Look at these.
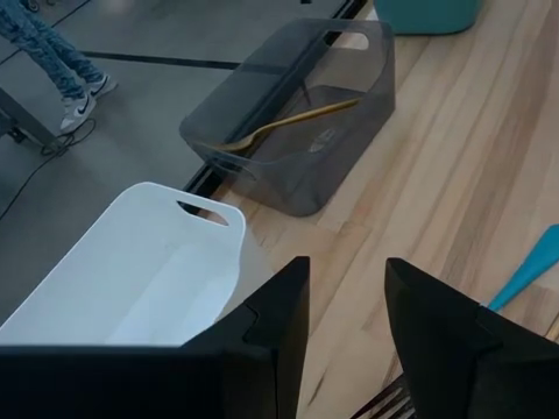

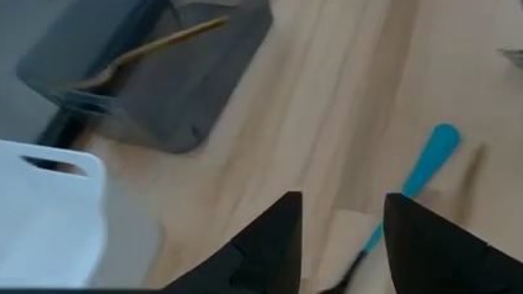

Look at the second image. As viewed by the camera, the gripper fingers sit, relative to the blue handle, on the left.
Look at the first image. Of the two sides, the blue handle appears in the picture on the right.
